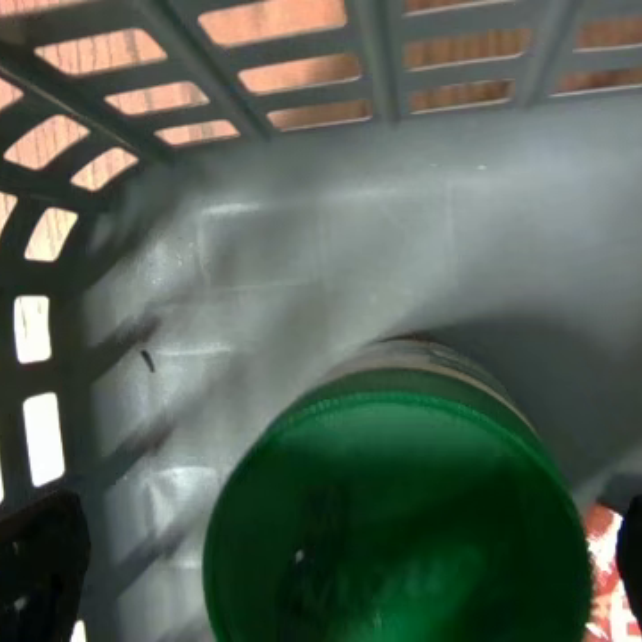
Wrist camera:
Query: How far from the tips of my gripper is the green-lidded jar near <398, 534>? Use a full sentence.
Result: The distance separating the green-lidded jar near <398, 534> from the fingertips is 0.4 inches.
